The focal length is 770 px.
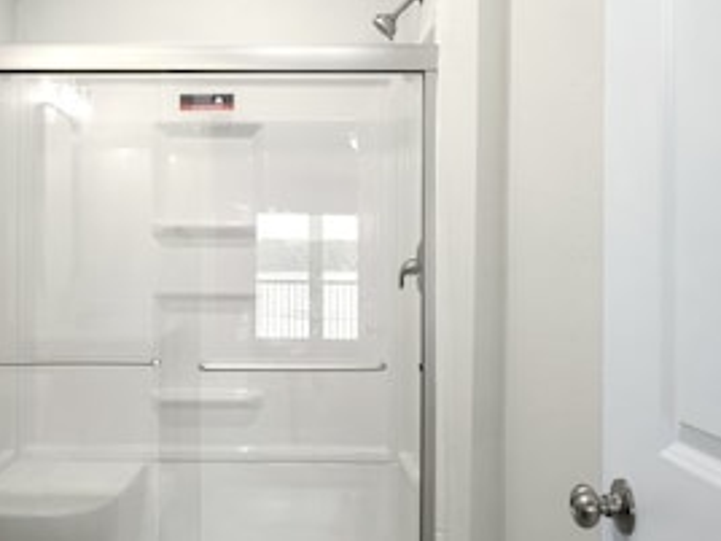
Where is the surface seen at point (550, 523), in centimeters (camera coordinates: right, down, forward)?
(34, 46, 146)

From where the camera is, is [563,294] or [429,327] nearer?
[563,294]

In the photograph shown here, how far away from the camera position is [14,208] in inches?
86.0

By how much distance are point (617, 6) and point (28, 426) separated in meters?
1.94

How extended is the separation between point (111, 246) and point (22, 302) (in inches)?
12.2

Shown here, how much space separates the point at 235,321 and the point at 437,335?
0.58m

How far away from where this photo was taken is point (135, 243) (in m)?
2.20

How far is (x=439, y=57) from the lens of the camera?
2197 millimetres

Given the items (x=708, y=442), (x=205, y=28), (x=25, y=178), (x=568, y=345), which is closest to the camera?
(x=708, y=442)

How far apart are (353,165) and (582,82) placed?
102 cm

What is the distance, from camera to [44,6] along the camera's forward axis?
2848mm

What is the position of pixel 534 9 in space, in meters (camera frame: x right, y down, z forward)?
(0.33, -0.52, 1.56)

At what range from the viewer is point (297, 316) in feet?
7.42

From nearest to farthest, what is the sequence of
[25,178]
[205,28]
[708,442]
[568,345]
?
1. [708,442]
2. [568,345]
3. [25,178]
4. [205,28]

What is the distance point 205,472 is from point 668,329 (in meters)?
1.69

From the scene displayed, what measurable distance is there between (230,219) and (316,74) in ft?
1.60

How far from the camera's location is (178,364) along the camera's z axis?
2220 mm

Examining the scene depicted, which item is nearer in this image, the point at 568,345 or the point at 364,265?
the point at 568,345

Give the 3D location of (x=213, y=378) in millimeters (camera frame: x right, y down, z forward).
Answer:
(-437, 315, 2237)

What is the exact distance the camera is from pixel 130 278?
220 centimetres

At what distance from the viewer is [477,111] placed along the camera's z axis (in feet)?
5.80

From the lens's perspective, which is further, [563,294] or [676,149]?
[563,294]

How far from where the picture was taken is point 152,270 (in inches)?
87.0
